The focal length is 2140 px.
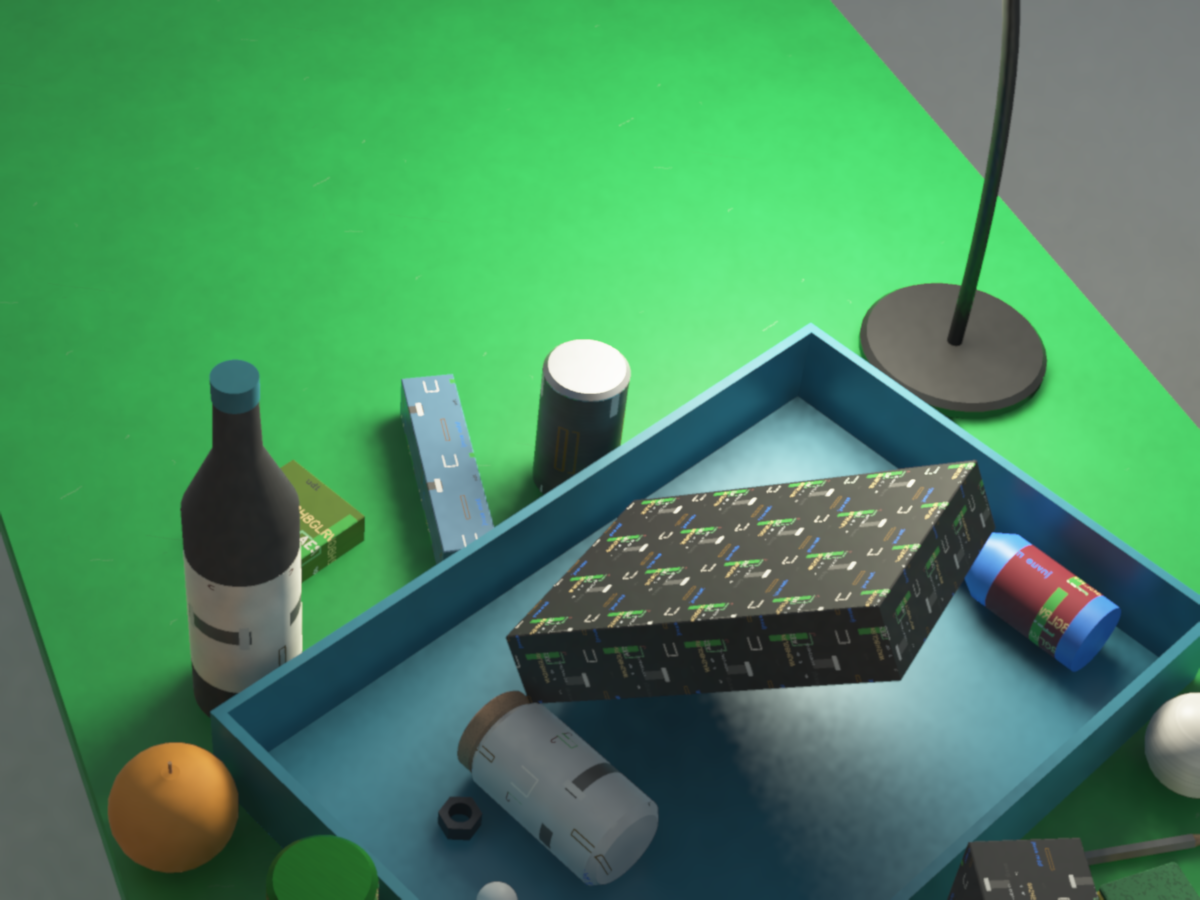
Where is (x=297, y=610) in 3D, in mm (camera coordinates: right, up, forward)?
(-203, -108, 1436)

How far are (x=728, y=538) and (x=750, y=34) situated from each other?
823 millimetres

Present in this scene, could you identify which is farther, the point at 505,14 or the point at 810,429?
the point at 505,14

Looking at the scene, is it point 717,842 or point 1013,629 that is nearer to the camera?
point 717,842

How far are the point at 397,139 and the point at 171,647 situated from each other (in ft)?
2.040

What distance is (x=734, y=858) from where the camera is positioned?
1439 millimetres

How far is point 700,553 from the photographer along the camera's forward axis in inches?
57.29

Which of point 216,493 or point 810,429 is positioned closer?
point 216,493

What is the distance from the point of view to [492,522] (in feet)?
5.209

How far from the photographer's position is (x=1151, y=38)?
3.872 meters

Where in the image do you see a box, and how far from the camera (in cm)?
(443, 464), 162.4 cm

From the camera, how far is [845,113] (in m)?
2.054

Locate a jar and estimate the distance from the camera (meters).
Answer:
(558, 787), 1.389 meters

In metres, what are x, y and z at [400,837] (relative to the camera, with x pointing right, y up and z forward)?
(-0.133, -0.259, 1.427)

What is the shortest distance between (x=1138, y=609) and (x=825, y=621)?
0.384m

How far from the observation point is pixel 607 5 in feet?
7.043

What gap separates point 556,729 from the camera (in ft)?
4.659

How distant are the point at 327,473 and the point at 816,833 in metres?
0.478

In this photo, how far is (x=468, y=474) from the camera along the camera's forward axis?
5.312 feet
